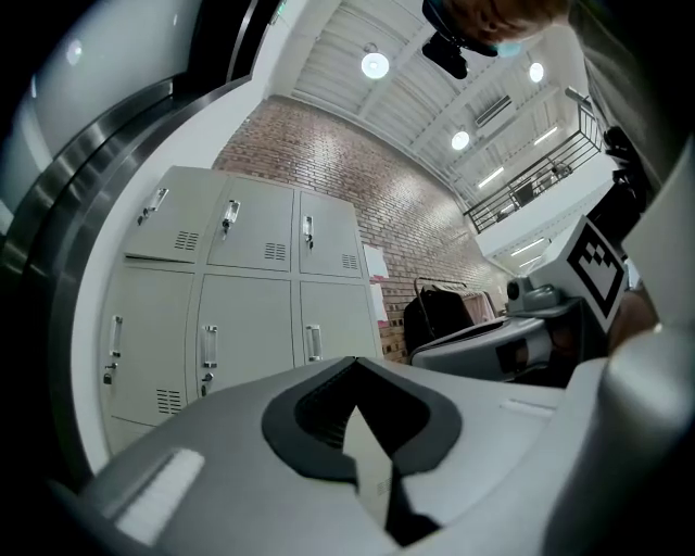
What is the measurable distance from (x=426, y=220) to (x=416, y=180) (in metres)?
1.350

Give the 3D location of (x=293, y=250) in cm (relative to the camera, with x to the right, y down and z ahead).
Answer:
(-20.0, -9.5, 56.3)

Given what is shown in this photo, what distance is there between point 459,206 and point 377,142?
3351 mm

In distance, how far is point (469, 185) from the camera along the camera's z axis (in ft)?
14.602

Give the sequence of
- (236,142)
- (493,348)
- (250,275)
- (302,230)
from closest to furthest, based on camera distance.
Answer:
(493,348)
(250,275)
(302,230)
(236,142)

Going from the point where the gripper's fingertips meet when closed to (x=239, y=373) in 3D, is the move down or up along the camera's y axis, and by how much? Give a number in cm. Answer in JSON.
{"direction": "down", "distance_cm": 19.2}

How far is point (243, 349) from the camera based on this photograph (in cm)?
36.7

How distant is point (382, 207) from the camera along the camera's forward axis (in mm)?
1831

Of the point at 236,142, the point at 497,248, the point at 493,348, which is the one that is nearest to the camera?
the point at 493,348

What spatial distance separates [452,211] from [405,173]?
168.3 cm

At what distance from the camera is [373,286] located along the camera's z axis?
127.5cm

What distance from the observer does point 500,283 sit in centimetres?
383.8

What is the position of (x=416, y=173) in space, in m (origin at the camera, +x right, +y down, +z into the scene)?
(1.568, -2.448, 3.335)

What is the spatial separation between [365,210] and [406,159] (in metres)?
3.242

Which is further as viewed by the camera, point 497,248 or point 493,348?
point 497,248

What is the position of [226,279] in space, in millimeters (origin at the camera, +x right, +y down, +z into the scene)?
(-358, 8, 411)

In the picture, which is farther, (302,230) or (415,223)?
(415,223)

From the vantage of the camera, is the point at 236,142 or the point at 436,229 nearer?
the point at 236,142

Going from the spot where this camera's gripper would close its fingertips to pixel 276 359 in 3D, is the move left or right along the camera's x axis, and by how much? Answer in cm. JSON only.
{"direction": "left", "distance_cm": 20.8}

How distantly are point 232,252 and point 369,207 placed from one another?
5.000 ft

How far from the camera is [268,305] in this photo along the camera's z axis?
1.472ft

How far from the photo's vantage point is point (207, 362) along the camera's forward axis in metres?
0.306

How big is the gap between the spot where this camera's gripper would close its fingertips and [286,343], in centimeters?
39.7

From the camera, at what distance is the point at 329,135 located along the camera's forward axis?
6.667ft

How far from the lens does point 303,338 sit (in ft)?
1.513

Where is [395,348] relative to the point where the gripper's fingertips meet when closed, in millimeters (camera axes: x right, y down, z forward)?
(340, 487, 1051)

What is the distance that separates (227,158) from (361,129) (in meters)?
3.184
